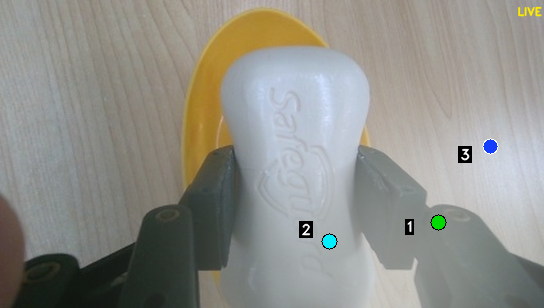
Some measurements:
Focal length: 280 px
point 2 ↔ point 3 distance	17.5 cm
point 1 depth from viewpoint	6.5 cm
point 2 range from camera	8.3 cm
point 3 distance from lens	19.1 cm
